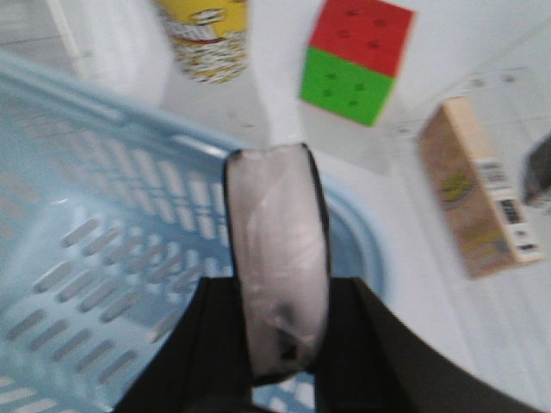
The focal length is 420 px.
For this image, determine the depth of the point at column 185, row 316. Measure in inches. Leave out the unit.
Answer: 3.7
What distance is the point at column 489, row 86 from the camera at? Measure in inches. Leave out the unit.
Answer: 19.7
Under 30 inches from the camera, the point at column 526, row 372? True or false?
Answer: true
